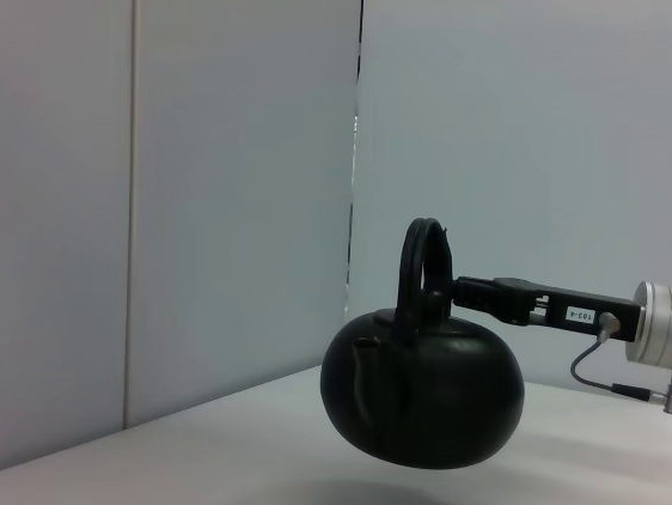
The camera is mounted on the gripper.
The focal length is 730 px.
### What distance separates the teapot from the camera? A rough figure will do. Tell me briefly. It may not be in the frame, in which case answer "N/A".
41 centimeters from the camera.

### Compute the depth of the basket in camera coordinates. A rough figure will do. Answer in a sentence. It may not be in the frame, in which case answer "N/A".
N/A

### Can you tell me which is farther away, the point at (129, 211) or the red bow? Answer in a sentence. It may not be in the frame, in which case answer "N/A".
N/A

